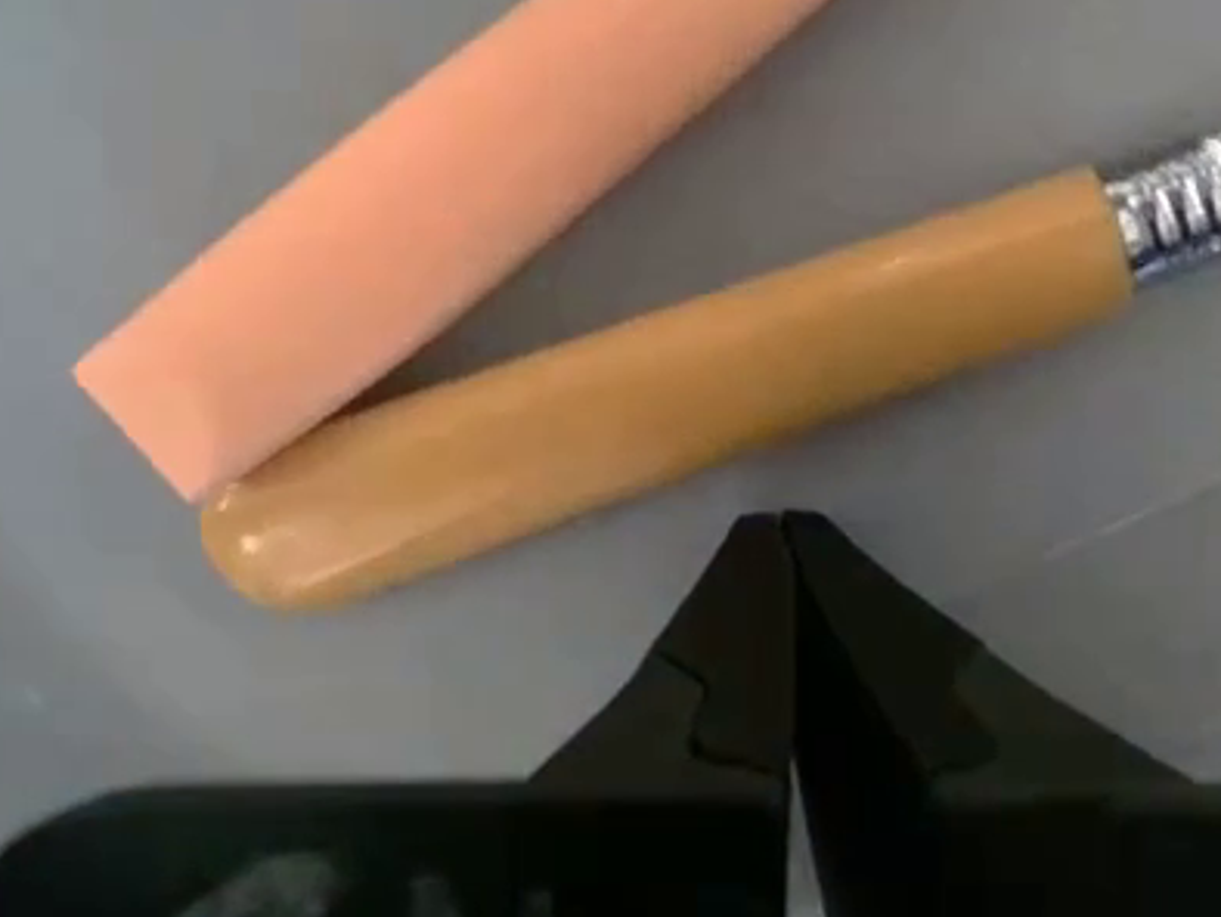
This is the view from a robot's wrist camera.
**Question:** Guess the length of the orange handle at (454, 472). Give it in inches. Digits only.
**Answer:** 3.6

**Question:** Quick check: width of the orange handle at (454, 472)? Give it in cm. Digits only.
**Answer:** 1.6

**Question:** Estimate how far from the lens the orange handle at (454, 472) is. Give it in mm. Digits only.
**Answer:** 97

